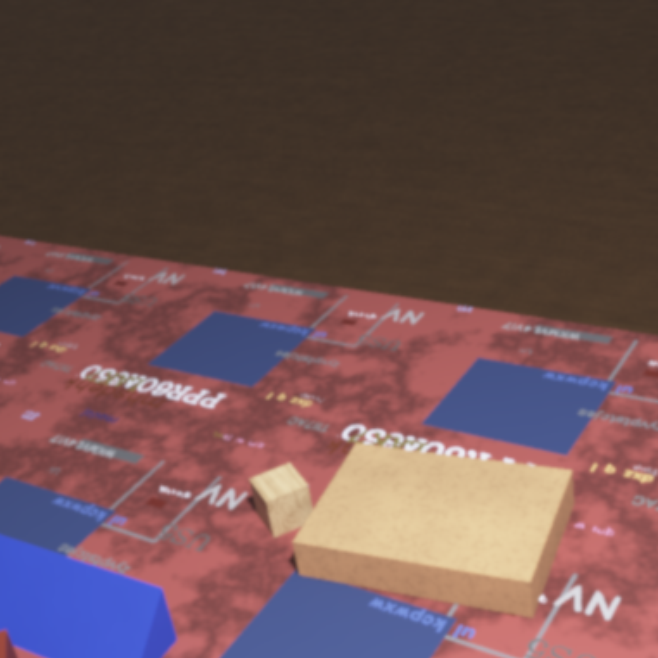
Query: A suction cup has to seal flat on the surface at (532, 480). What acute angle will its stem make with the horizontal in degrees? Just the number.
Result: 90
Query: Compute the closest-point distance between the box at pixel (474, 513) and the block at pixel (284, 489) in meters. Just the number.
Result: 0.013
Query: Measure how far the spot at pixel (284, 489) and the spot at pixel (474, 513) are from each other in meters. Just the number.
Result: 0.131
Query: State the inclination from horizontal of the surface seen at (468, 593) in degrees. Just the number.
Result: 90
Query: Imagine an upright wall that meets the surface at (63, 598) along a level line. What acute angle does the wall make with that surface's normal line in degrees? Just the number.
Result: 43
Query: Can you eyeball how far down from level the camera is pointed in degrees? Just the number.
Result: 29
